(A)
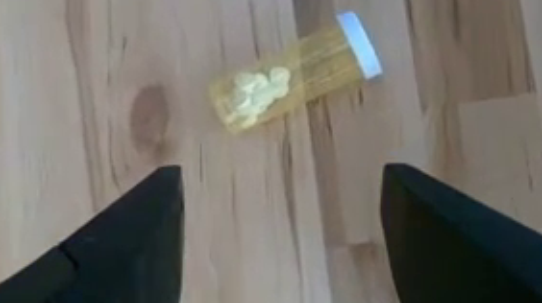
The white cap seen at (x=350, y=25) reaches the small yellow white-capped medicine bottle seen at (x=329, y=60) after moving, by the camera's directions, 0.5 centimeters left, 1.2 centimeters down and 2.0 centimeters forward.
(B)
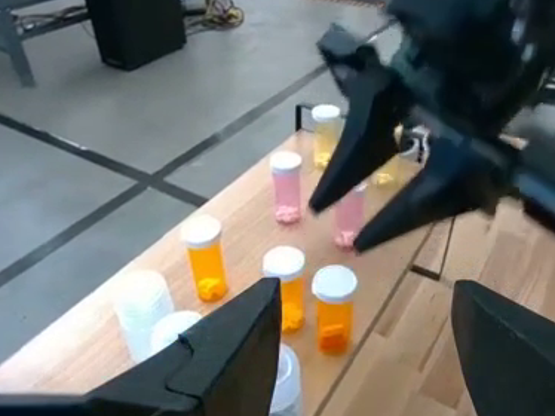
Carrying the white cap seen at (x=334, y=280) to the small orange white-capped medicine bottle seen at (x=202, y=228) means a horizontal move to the left in the frame.
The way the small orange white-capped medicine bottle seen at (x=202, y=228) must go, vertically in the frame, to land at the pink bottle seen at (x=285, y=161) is up.
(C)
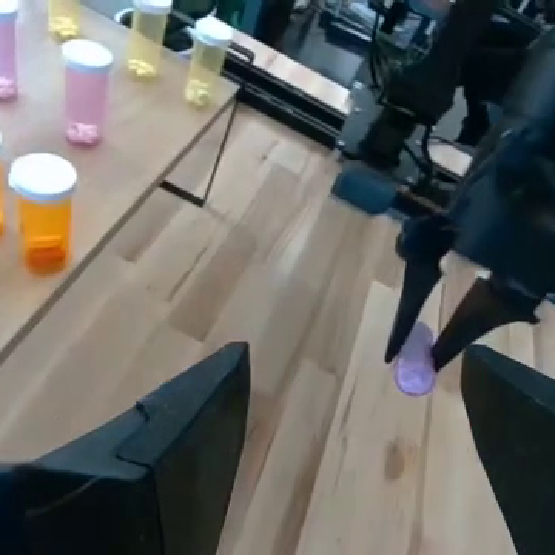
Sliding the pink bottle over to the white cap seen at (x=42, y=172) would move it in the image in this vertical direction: down.
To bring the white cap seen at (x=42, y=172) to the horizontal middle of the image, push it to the right.
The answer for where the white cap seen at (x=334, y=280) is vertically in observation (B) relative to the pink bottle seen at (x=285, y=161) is down.
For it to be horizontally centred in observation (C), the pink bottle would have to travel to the right.
